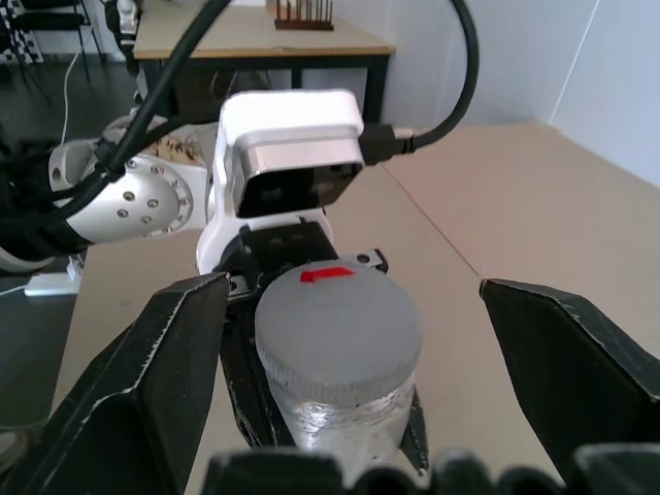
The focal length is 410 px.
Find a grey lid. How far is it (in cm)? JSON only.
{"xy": [340, 337], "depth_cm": 11.0}
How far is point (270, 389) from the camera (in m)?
0.117
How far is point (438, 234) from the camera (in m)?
0.502
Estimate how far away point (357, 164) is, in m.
0.127
